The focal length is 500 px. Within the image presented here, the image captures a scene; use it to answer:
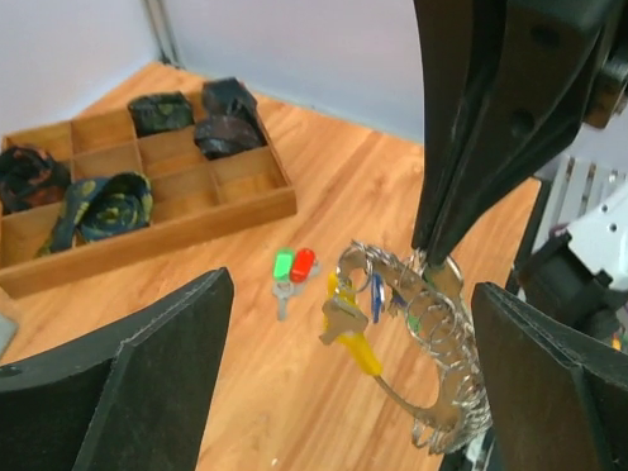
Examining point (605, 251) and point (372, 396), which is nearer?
point (605, 251)

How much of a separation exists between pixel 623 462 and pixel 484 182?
4.56 inches

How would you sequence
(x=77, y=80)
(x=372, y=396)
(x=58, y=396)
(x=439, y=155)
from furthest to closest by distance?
(x=77, y=80) > (x=372, y=396) > (x=439, y=155) > (x=58, y=396)

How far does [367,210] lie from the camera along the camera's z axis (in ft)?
2.14

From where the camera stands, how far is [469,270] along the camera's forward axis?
0.58 metres

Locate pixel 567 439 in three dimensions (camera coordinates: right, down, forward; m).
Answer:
(0.042, 0.034, 0.079)

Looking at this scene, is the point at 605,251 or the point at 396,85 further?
the point at 396,85

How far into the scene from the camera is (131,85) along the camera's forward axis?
873mm

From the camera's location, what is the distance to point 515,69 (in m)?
0.13

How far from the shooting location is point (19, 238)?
62.3 cm

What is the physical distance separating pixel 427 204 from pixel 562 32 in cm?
8.6

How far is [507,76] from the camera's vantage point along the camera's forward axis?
0.441 feet

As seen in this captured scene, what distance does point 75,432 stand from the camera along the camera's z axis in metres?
0.07

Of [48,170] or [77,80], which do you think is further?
[77,80]

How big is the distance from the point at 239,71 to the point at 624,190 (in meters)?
0.70

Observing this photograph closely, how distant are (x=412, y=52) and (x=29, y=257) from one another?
573mm

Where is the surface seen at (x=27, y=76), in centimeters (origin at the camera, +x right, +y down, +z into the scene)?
(-41.7, -23.2, 74.3)

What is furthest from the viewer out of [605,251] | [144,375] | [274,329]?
[274,329]

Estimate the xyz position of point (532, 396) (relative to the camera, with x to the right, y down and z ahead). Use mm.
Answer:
(43, 32, 94)

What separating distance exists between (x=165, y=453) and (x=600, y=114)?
0.17 metres

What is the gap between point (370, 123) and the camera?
0.84 meters

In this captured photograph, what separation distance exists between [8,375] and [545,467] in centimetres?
9.0

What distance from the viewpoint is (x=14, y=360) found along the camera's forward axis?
1.779 feet
